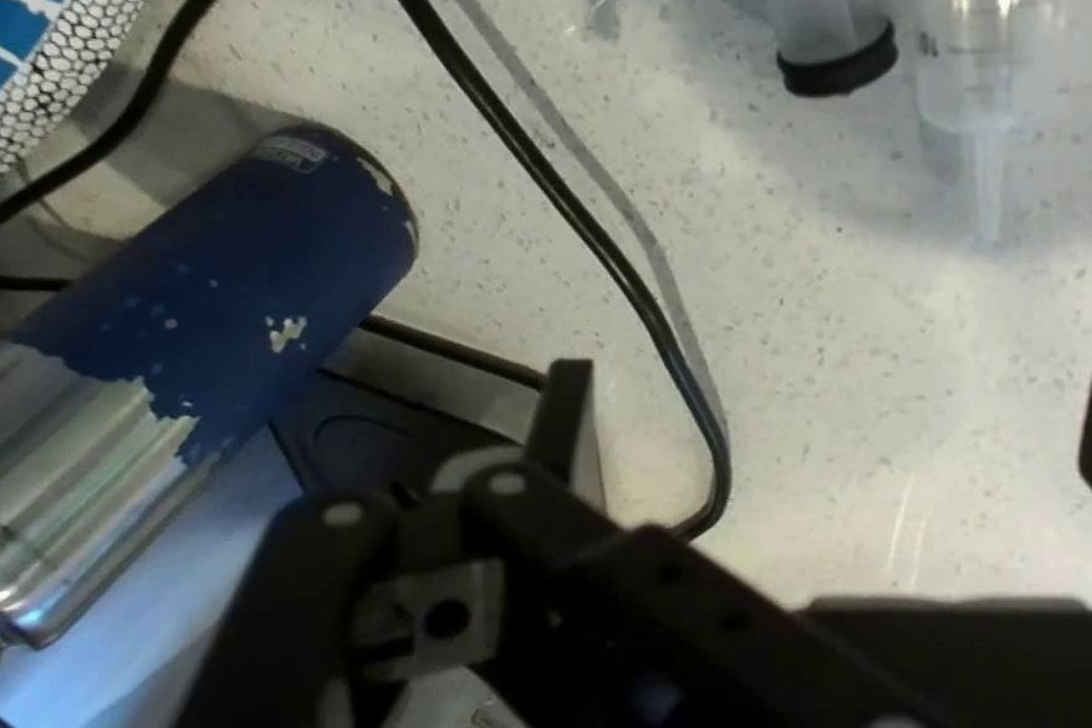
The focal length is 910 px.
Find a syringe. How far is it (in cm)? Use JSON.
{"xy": [973, 1], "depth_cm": 21.1}
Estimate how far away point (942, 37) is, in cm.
22.0
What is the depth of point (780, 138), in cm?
25.9
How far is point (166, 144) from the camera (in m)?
0.40
